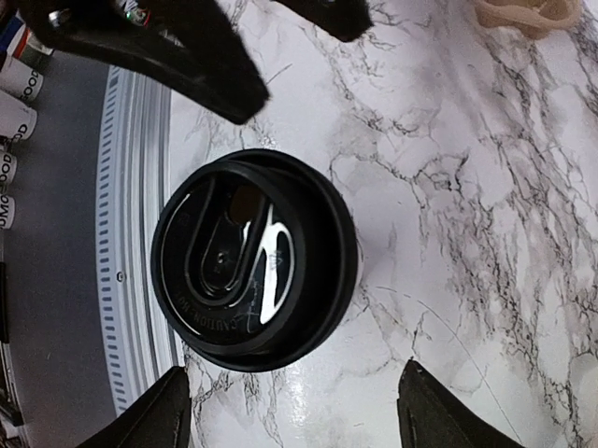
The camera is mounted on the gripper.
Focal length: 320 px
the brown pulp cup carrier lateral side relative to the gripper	Right
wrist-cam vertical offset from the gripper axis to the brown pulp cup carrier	Up 0.15 m
